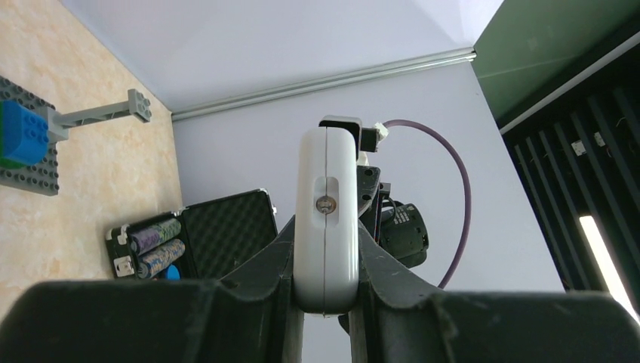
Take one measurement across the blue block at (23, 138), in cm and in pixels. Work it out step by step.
Physical span: about 5.8 cm
Edges: (23, 163), (25, 109)
Span in the image = sqrt((25 - 23)^2 + (163 - 109)^2) = 54 px
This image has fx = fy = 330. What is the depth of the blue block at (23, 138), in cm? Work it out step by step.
Distance = focal length * physical span / span in the image = 330 * 5.8 / 54 = 35.4 cm
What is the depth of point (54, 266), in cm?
39.4
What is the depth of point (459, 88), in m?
1.007
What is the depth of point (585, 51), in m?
1.628
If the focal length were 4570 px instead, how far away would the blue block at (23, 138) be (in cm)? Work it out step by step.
Distance = focal length * physical span / span in the image = 4570 * 5.8 / 54 = 490.9 cm
